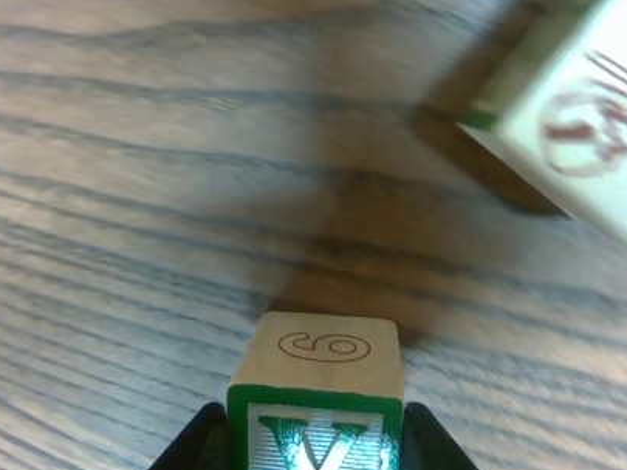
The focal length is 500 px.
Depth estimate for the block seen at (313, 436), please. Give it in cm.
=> The depth is 8.1 cm.
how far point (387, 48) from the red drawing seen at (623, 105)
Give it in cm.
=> That's roughly 4.4 cm.
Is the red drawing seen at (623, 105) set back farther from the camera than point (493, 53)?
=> No
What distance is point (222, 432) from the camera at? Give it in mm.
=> That's 83 mm.
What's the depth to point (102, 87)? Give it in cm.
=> 10.4 cm, roughly.
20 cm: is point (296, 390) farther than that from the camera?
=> No
